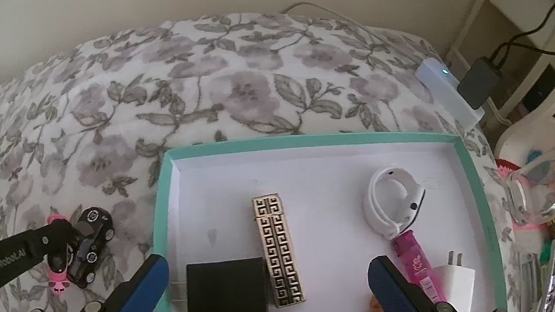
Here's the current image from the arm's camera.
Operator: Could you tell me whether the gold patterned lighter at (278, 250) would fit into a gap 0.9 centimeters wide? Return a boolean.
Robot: false
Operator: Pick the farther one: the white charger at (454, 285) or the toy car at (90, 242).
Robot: toy car
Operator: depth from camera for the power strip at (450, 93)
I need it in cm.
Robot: 23.8
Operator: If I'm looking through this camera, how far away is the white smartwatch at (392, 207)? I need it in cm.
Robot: 19.0
